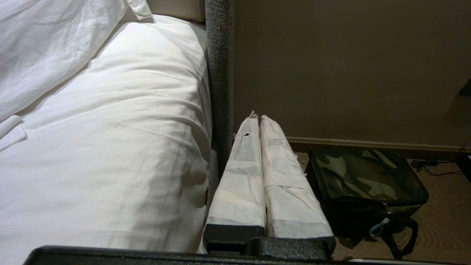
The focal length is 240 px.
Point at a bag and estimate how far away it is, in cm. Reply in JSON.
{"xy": [370, 191], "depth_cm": 68.3}
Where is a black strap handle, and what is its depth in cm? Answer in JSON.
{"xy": [413, 225], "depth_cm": 65.7}
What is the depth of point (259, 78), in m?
0.788
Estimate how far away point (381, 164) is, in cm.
74.2
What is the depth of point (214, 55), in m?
0.437
